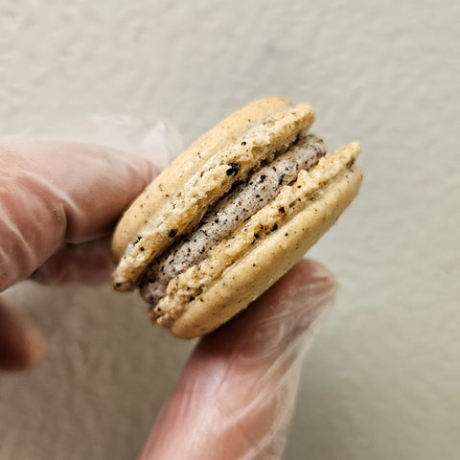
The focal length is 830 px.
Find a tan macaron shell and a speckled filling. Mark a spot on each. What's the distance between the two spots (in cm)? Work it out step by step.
Tan macaron shell: at (262, 252), depth ≈ 13.2 cm
Speckled filling: at (230, 215), depth ≈ 13.7 cm
Offset in the image plane ≈ 0.8 cm
Depth offset = 13.7 − 13.2 = 0.5 cm
Straight-line distance = √(offset in the image plane² + depth offset²) = √(0.8² + 0.5²) = 0.9 cm
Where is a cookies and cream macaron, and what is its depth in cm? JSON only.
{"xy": [231, 215], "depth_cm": 13.7}
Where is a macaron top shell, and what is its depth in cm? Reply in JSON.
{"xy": [202, 180], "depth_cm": 13.5}
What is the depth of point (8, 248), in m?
0.148
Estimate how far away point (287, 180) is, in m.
0.139
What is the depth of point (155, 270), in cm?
14.4
